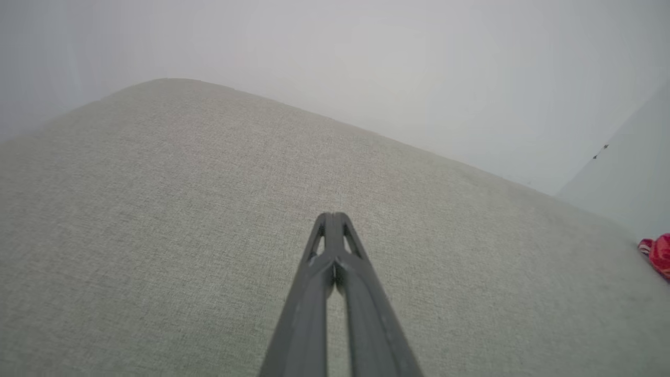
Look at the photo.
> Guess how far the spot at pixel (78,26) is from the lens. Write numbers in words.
Fifty-four centimetres.
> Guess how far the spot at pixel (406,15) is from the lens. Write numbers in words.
Fifty-one centimetres.
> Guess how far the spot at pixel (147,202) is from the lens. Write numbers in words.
Twenty-one centimetres.
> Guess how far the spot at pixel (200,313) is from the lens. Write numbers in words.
Sixteen centimetres.
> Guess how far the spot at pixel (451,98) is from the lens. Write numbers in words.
Sixty centimetres.
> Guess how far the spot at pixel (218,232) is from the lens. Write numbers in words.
Twenty-one centimetres.
